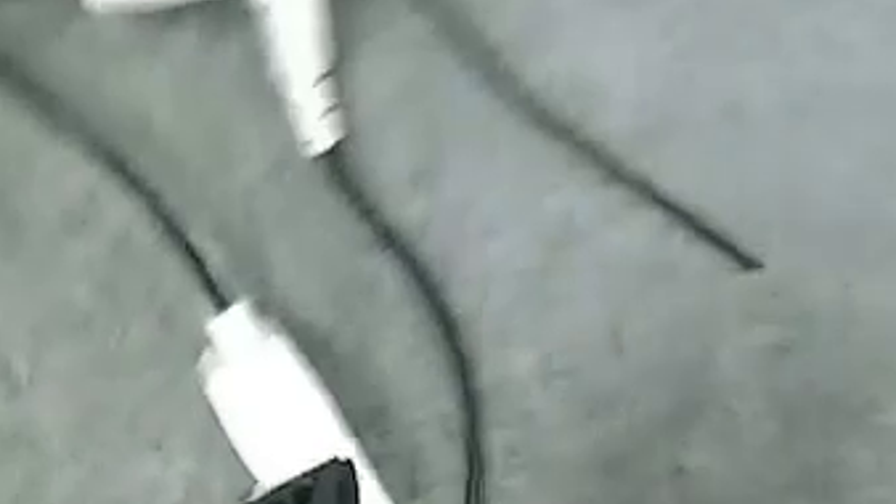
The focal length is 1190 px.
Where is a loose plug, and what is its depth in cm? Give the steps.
Position in the image: (274, 399)
Endpoints: (240, 457), (334, 401)
Size in pixels = √((334 - 240)² + (457 - 401)²) = 109 px
Physical size ≈ 2.4 cm
Depth = focal length · physical size / size in pixels = 1190 · 2.4 / 109 = 26.2 cm
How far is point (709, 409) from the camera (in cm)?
31.0
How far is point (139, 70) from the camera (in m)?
0.259
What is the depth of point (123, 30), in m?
0.257
